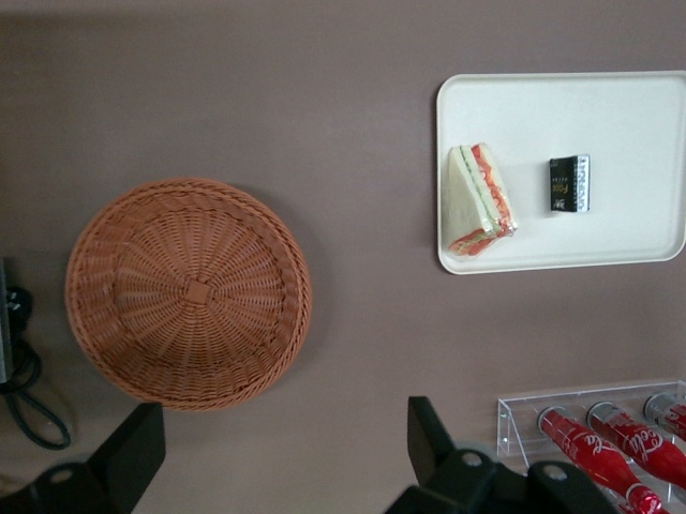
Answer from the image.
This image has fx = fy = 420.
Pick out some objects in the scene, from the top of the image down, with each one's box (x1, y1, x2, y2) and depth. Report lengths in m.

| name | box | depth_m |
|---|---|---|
| white tray | [437, 71, 686, 274] | 0.582 |
| sandwich | [446, 143, 517, 256] | 0.490 |
| small black box | [550, 154, 590, 212] | 0.539 |
| round wicker basket | [65, 179, 312, 410] | 0.548 |
| clear plastic bin | [496, 380, 686, 514] | 0.643 |
| red cola bottle | [587, 402, 686, 499] | 0.524 |
| red cola bottle | [538, 407, 661, 514] | 0.513 |

